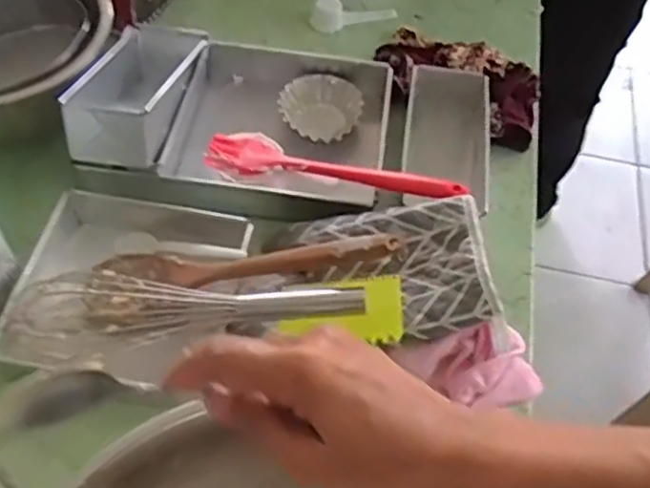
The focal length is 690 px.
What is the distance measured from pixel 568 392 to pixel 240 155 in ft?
3.164

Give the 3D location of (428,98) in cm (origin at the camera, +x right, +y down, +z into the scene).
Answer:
(12.2, -17.2, 81.7)

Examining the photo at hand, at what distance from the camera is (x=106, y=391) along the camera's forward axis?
12.17 inches

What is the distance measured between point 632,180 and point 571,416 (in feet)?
2.126

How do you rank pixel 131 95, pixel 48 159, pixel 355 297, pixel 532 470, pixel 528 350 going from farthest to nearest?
pixel 131 95, pixel 48 159, pixel 528 350, pixel 355 297, pixel 532 470

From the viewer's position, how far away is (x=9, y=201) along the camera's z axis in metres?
0.720

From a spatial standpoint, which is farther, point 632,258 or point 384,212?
point 632,258

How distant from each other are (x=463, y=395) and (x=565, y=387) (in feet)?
2.875

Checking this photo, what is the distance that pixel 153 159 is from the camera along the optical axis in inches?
26.37

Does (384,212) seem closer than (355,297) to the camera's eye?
No

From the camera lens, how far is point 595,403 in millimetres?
1361

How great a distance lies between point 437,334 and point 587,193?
117.0 centimetres

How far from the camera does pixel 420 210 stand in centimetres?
64.2

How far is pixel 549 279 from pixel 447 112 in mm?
783

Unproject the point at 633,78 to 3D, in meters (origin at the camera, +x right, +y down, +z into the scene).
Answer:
(0.852, -0.456, 1.908)

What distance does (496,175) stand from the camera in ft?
2.477

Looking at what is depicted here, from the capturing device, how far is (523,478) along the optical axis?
289mm

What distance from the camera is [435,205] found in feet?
2.090

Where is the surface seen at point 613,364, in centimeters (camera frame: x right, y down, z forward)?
(58.2, 24.3, 139.4)

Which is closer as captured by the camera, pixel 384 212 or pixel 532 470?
pixel 532 470

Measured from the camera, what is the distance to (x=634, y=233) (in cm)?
165.9

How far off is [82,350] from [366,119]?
40.4cm

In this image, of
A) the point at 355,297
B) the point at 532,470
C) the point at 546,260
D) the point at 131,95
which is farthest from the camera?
the point at 546,260
